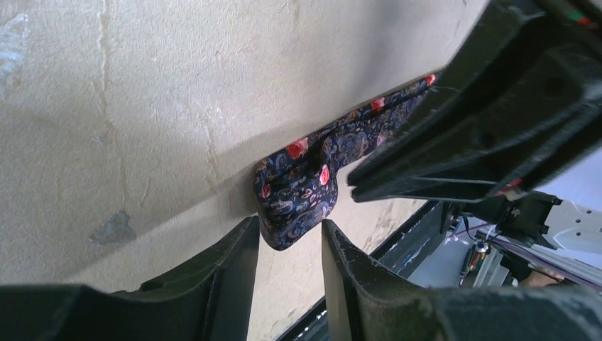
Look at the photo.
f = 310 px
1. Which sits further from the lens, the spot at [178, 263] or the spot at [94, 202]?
The spot at [178, 263] is the farther one.
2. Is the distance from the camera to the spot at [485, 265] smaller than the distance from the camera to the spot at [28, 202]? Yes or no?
no
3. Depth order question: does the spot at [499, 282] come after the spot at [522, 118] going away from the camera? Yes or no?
yes
